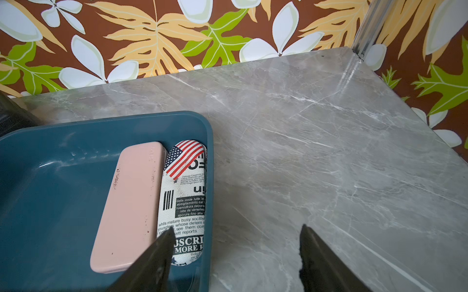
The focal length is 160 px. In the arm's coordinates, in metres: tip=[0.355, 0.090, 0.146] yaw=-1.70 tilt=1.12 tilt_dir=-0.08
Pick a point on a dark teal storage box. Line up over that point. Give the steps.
Dark teal storage box: at (59, 160)
Where the gripper would land: (244, 261)
Error right in the image ≈ -0.328 m
Error up in the image ≈ 0.137 m
Image right, in the arm's axes = (cos(yaw), sin(yaw)) = (cos(-1.70), sin(-1.70)) = (-0.129, -0.992)
Image up, in the arm's axes = (-sin(yaw), cos(yaw)) = (0.992, -0.129)
Move = error right · image right + error up · image up = -0.328 · (-0.129, -0.992) + 0.137 · (0.992, -0.129) = (0.178, 0.308) m
New position = tip + move = (0.355, 0.090) + (0.178, 0.308) = (0.533, 0.398) m
Distance to move = √(0.178² + 0.308²) = 0.356 m
Already lined up (within 0.02 m)? 0.356 ≥ 0.02, so no
